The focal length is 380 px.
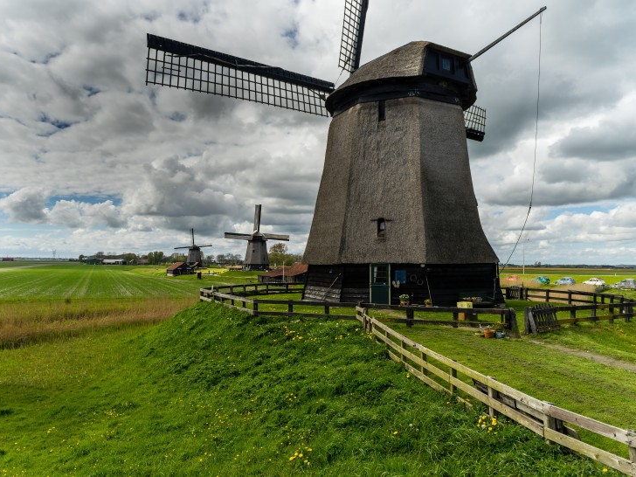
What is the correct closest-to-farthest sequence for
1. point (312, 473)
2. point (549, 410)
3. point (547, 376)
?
1. point (549, 410)
2. point (312, 473)
3. point (547, 376)

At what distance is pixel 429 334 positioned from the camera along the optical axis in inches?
501

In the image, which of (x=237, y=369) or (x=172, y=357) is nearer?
(x=237, y=369)

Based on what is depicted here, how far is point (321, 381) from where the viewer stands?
31.2 feet

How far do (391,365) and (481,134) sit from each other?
2103cm

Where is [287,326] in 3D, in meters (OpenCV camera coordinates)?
(-1.14, 3.31, 14.36)

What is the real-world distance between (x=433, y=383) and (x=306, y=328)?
6472mm

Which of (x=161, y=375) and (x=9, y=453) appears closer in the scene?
(x=9, y=453)

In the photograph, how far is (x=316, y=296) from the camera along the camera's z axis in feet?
64.8

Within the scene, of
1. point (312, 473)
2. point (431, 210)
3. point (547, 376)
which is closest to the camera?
point (312, 473)

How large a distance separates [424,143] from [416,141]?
0.40 m

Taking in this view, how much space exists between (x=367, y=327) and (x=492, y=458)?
7.32 m

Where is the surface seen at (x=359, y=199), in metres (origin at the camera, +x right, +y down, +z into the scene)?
(2.04, -1.91, 18.74)

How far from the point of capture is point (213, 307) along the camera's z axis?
64.3ft

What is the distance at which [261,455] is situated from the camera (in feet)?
25.3

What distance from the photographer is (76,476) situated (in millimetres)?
8249

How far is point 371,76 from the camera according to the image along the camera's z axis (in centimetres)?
1902

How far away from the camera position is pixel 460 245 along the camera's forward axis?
17.7 meters

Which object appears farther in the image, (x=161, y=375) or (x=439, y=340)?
(x=161, y=375)

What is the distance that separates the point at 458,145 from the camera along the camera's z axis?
19383mm

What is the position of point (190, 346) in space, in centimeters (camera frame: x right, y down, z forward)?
(-548, 461, 1620)

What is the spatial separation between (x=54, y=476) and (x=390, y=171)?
16.2 meters

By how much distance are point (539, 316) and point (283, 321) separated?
9.48 meters
